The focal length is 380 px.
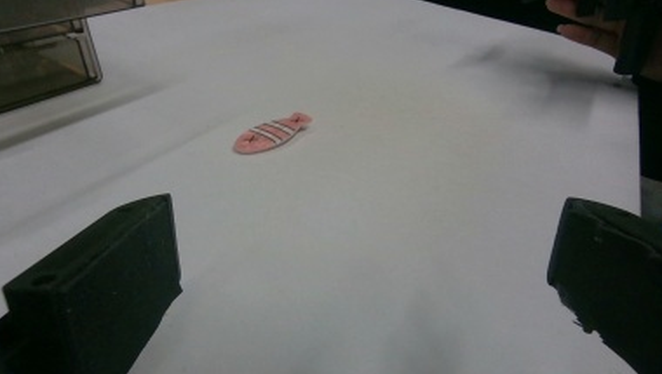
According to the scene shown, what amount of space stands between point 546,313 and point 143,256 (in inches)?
6.65

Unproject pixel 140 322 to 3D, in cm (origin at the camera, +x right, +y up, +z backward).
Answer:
(-3.8, -2.7, -7.3)

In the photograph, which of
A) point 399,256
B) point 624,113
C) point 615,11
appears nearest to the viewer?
point 399,256

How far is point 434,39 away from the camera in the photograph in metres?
0.458

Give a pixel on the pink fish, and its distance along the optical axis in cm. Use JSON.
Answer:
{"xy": [270, 133], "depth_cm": 25.4}

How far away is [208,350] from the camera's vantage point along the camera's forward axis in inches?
5.40

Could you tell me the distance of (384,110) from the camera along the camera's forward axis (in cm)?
30.1

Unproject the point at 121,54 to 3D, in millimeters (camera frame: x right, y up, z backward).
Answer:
(-181, 114, -325)

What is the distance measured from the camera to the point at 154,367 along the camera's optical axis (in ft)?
0.426

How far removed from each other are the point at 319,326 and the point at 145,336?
8.6cm

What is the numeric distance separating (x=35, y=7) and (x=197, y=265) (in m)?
0.143

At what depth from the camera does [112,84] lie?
0.283 metres

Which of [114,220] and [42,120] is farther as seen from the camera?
[42,120]

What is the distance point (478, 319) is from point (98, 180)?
20.1cm

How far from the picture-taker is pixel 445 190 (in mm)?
229

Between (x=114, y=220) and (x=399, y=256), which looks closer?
(x=114, y=220)

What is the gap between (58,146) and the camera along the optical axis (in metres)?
0.218

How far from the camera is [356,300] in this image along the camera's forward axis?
162 millimetres
